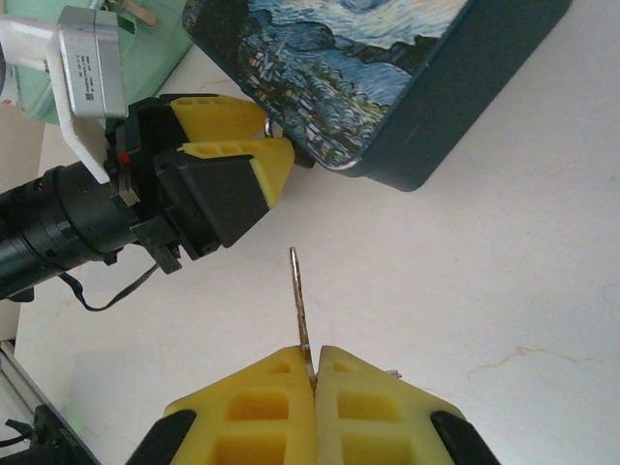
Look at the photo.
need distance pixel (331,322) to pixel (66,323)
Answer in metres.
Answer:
Looks like 0.426 m.
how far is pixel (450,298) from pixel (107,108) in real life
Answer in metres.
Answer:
Close to 0.197 m.
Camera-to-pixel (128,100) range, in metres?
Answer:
The depth is 0.381 m.
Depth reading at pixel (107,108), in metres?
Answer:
0.181 m from the camera.
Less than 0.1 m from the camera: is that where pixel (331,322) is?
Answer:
no
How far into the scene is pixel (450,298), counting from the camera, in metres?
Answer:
It's roughly 0.201 m from the lens.
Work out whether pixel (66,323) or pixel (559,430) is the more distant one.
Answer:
Pixel (66,323) is more distant.
